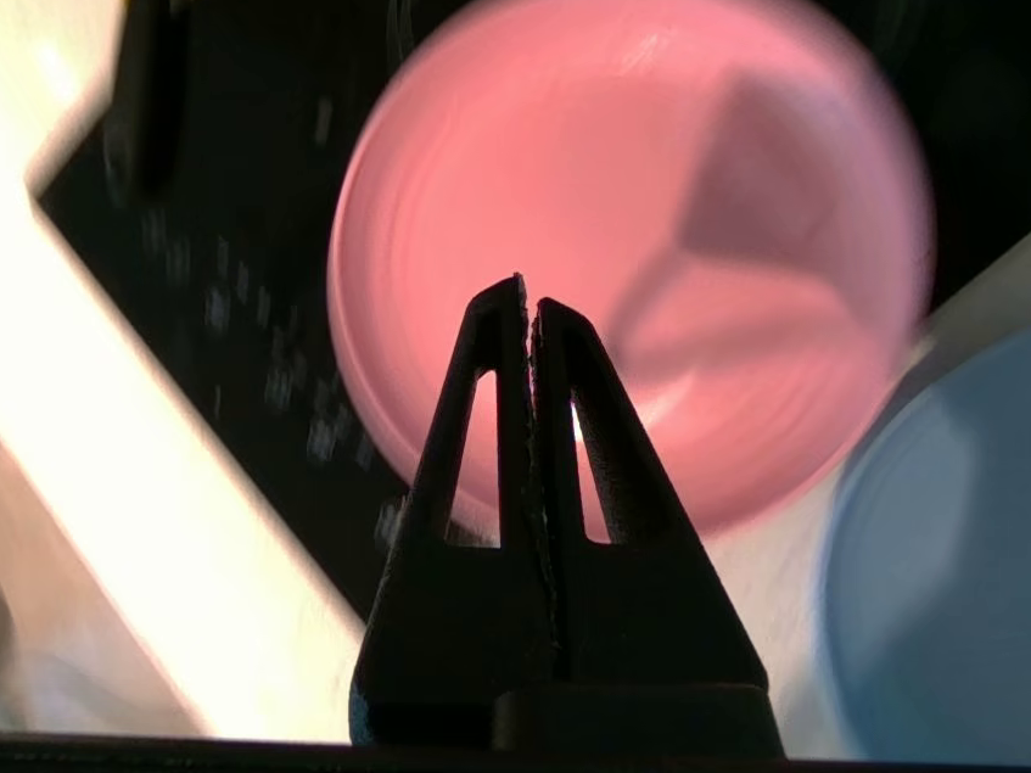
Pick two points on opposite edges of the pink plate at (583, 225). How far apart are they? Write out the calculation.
Actual span: about 20.2 cm
Endpoints: (343, 183), (928, 286)
Apparent span = sqrt((928 - 343)^2 + (286 - 183)^2) = 594 px
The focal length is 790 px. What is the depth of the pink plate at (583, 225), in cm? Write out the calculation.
Distance from the camera = focal length * actual span / apparent span = 790 * 20.2 / 594 = 26.9 cm
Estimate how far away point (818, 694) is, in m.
0.282
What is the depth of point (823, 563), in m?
0.278
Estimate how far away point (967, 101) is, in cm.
25.5
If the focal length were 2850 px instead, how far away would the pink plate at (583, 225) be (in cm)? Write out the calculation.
Distance from the camera = focal length * actual span / apparent span = 2850 * 20.2 / 594 = 96.9 cm
